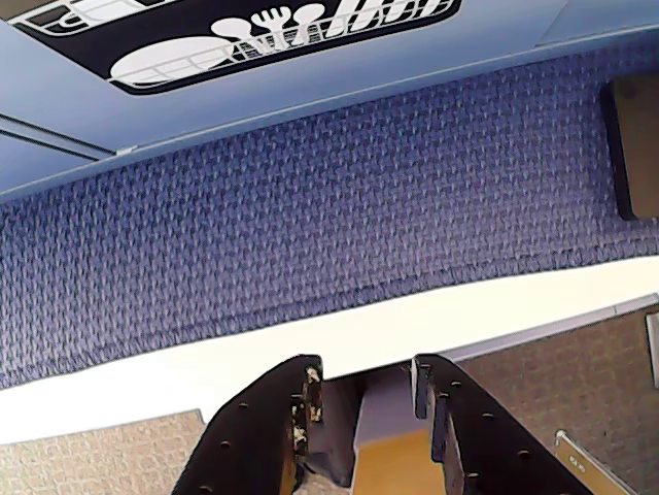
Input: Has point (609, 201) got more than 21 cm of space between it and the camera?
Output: Yes
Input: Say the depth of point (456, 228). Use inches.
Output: About 13.4 in
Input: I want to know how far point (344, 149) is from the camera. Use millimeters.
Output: About 337 mm
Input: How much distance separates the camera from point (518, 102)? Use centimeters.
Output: About 33.1 cm
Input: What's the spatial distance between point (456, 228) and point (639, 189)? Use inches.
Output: About 3.6 in
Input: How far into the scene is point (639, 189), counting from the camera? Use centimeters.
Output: About 32.0 cm
